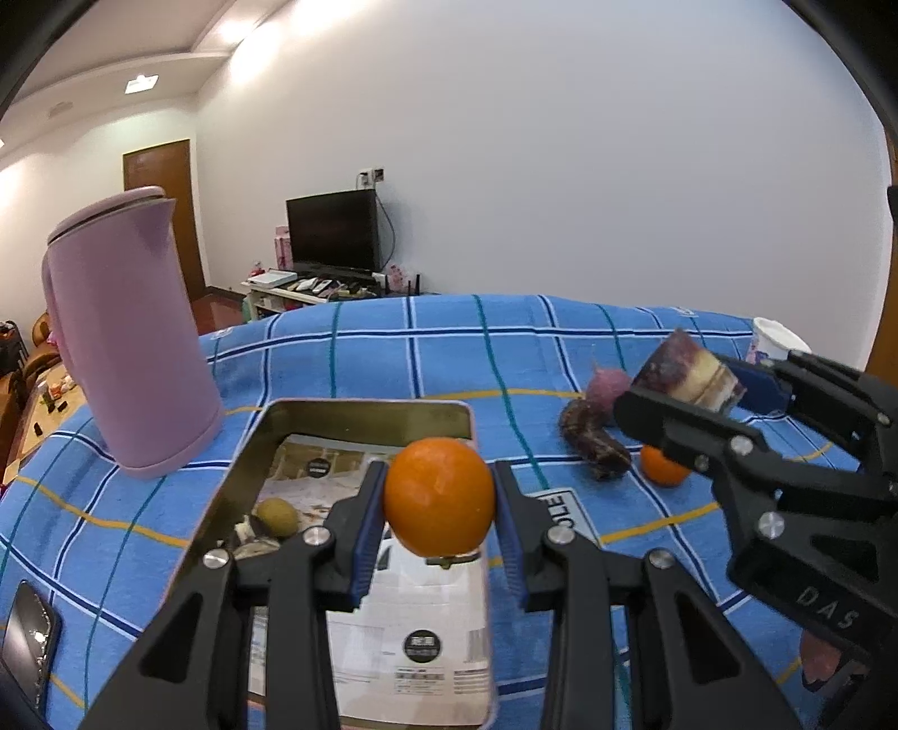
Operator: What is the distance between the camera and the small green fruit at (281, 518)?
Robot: I'd say 17.6 cm.
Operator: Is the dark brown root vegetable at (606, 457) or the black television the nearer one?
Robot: The dark brown root vegetable is the nearer one.
